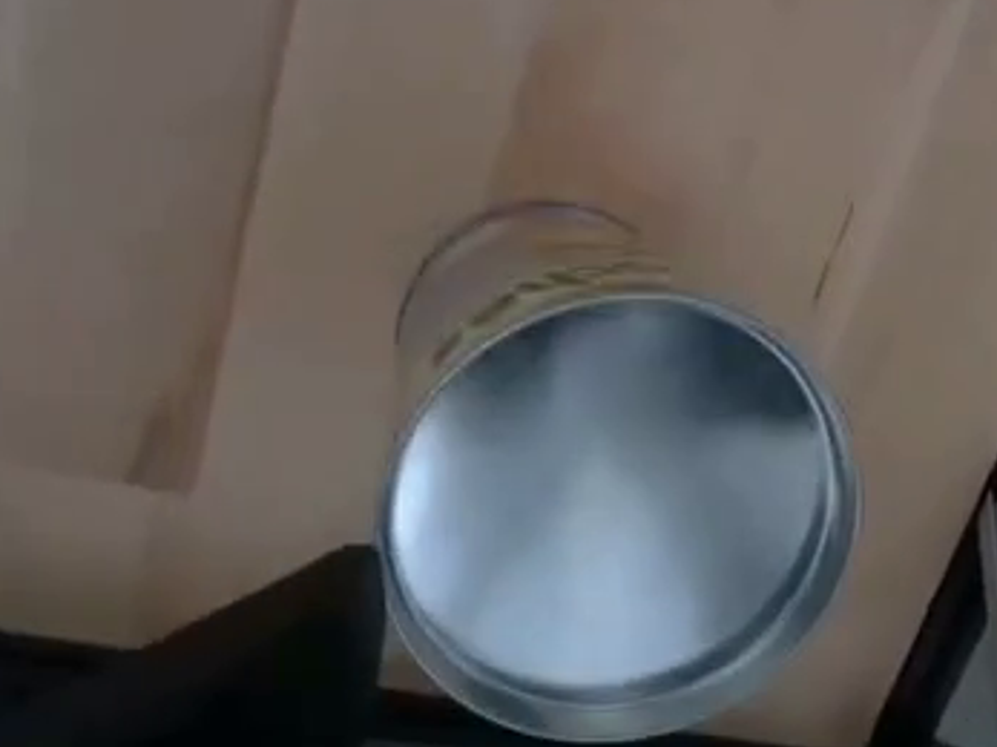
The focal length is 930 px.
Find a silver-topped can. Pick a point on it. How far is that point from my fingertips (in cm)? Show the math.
Where the fingertips would meet: at (716, 598), depth ≈ 11.0 cm
Silver-topped can: at (622, 507), depth ≈ 12.8 cm
Ahead = object depth − fingertip depth = 12.8 − 11.0 = 1.8 cm
Right of the fingertips ≈ -1.1 cm
Down from the fingertips ≈ -0.9 cm
Distance = √(ahead² + right² + down²) = √(1.8² + (-1.1)² + (-0.9)²) = 2.3 cm
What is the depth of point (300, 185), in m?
0.19
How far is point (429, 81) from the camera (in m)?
0.19
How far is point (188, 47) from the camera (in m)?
0.18
